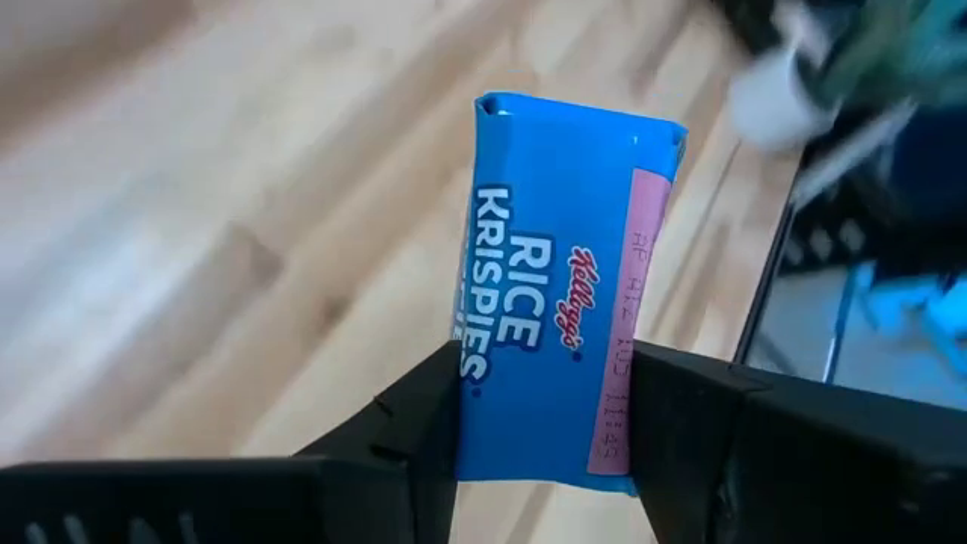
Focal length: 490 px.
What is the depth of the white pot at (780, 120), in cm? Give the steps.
True size ≈ 11.3 cm
Edges: (748, 67), (805, 141)
Apparent size = √((805 − 748)² + (141 − 67)²) = 93 px
Distance = focal length × true size ÷ apparent size = 490 × 11.3 ÷ 93 = 59.5 cm
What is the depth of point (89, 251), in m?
0.235
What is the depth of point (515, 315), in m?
0.085
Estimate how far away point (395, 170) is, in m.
0.327
